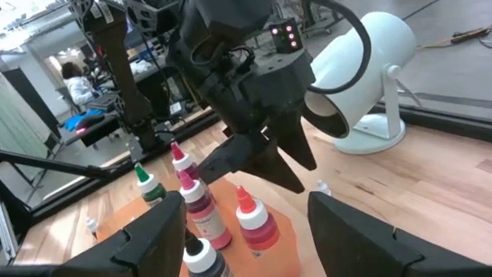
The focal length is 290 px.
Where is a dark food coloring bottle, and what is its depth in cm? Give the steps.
Pixel: (210, 271)
Edge pixels: (188, 268), (214, 250)
Apparent size = sqrt((214 - 188)**2 + (268 - 250)**2) = 32 px
Actual size ~ 2.7 cm
Depth = focal length * actual size / apparent size = 290 * 2.7 / 32 = 24.5 cm
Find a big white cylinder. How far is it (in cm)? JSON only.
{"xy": [336, 62], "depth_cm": 36.7}
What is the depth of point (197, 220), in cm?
36.2
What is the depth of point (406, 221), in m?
0.307
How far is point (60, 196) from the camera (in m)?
0.768
